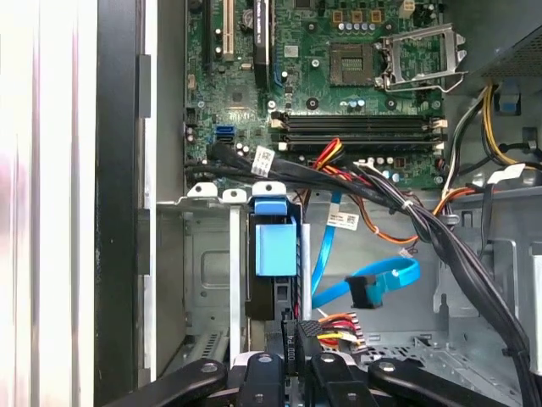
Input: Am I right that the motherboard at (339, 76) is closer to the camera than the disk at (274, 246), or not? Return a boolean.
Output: false
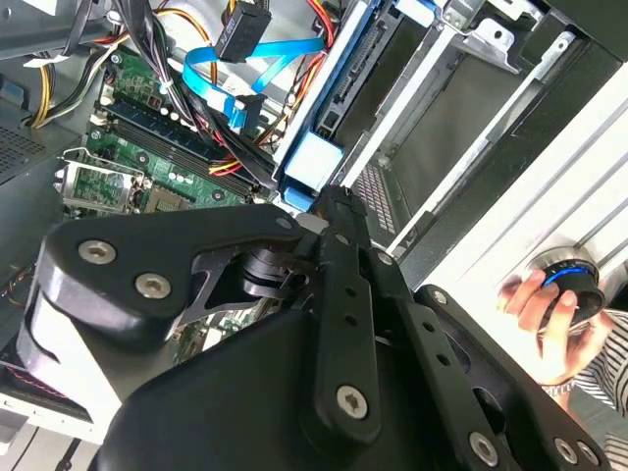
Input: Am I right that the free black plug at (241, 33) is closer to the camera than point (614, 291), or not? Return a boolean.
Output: true
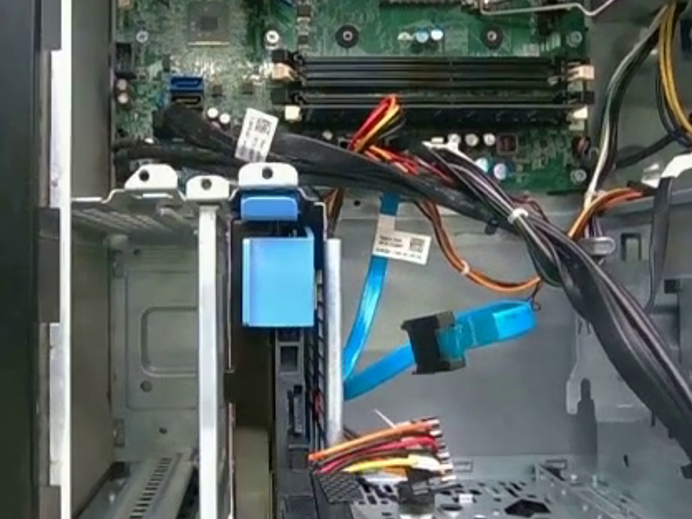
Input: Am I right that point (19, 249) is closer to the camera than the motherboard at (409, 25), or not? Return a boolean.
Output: true
